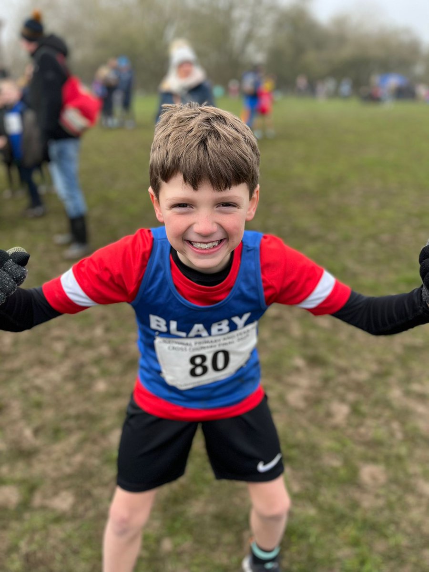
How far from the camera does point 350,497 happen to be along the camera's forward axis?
240 centimetres

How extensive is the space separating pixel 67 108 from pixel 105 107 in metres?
10.9

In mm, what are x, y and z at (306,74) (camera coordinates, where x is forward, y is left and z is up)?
(49094, -9636, 22086)

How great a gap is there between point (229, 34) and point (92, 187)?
45.0 metres

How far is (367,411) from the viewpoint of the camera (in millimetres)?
2957

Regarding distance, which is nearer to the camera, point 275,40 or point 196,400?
point 196,400

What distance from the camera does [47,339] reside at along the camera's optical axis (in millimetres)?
3730

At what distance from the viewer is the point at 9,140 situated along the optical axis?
238 inches

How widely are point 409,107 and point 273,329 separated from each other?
1075 inches

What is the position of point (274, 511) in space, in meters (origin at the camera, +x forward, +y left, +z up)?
(1.79, -0.23, -0.86)

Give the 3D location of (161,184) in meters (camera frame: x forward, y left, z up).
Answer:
(1.37, 0.15, 0.29)

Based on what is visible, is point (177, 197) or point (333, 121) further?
point (333, 121)

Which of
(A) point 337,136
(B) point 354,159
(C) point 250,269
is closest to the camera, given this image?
(C) point 250,269

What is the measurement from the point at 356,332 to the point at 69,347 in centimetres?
230

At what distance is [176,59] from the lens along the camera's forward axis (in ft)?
17.9

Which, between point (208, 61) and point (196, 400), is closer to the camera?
point (196, 400)

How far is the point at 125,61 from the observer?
1623 centimetres

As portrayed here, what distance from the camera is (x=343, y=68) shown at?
48.7m

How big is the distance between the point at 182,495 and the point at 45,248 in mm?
3663

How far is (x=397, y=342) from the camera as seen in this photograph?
367 centimetres

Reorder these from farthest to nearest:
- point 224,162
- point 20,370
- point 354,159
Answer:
point 354,159
point 20,370
point 224,162

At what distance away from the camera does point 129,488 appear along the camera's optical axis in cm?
170

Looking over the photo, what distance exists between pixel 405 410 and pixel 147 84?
44283 mm
